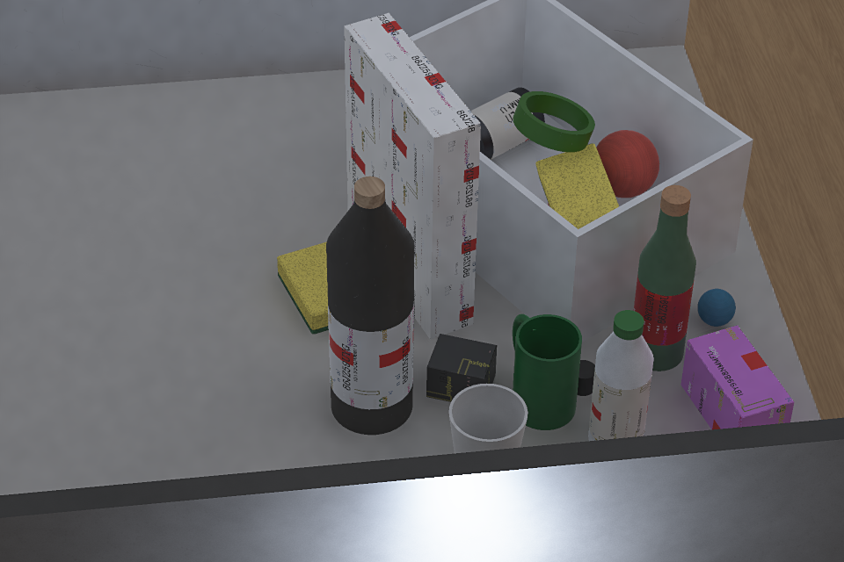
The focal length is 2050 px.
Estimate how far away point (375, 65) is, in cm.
216.0
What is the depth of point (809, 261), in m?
3.602
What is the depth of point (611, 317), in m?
2.286
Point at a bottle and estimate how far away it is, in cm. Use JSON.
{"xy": [622, 381], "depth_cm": 207.3}
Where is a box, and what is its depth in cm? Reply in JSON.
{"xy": [459, 366], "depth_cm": 218.0}
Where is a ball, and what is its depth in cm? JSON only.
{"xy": [716, 307], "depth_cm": 226.6}
